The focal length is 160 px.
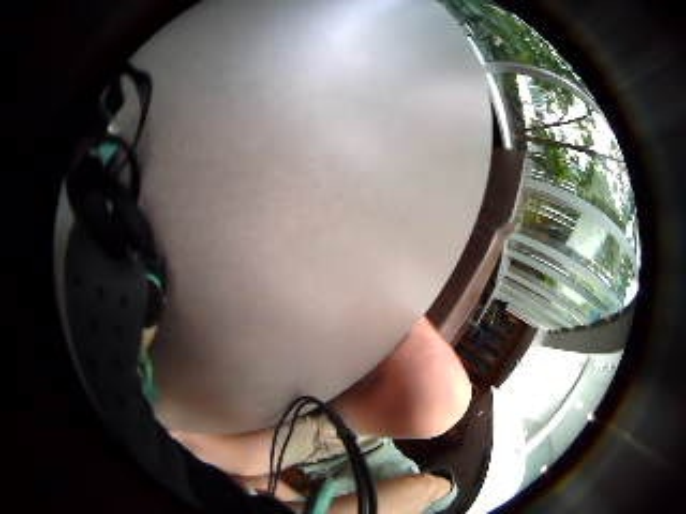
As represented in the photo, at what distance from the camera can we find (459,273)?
0.56 m

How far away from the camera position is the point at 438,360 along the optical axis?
16.5 cm

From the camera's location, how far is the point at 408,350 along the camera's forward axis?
0.18m

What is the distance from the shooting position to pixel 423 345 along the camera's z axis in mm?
180

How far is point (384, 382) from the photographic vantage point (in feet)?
0.56

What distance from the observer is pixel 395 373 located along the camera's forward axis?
169mm
